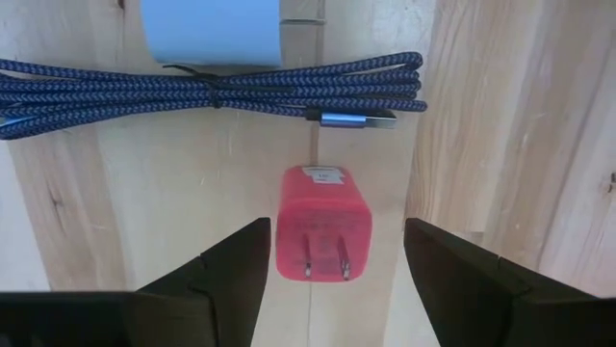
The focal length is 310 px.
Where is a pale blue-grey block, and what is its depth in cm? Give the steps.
Location: (213, 28)
Edge pixels: (145, 36), (280, 36)
Apparent span = 280 − 145 = 135 px
Real span ≈ 4.4 cm
Depth = focal length × real span ÷ apparent span = 310 × 4.4 ÷ 135 = 10.1 cm
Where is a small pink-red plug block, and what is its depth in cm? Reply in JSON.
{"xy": [324, 226], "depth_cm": 10.9}
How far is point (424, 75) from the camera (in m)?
0.132
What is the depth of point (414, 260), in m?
0.098
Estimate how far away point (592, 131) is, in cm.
14.3
